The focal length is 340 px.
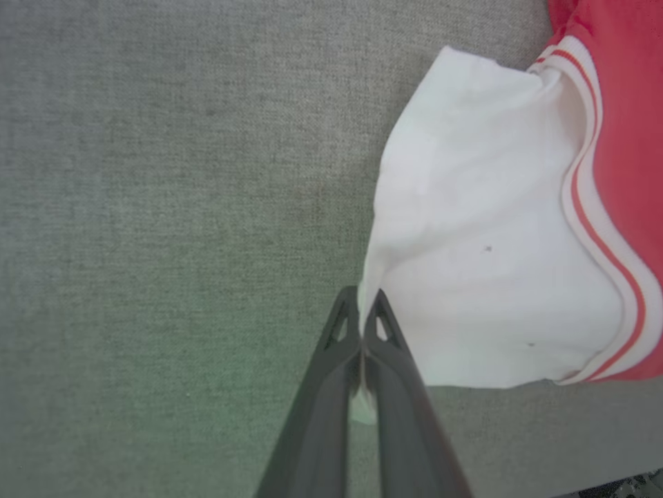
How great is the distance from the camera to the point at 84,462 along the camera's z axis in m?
0.127

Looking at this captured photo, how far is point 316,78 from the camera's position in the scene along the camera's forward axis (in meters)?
0.125

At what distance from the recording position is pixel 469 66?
119mm

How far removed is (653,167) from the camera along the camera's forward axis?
13.4 cm

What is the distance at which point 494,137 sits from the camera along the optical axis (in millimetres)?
124

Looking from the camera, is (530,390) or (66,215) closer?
(66,215)

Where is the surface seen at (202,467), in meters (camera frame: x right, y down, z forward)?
(-0.047, 0.081, 0.131)

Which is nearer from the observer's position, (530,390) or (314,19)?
(314,19)

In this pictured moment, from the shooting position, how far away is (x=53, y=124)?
12.0 cm

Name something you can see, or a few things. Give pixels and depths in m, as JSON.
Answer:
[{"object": "sleeves", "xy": [498, 221], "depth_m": 0.127}]

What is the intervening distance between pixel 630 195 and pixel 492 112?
0.077 metres

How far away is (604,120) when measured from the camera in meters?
0.128

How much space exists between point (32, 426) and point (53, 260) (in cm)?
5.8

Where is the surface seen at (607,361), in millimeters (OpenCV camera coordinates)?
(125, 52, 141)

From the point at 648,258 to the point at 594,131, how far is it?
6.3 centimetres

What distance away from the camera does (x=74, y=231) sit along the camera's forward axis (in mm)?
122

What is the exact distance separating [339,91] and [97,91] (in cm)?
8.3
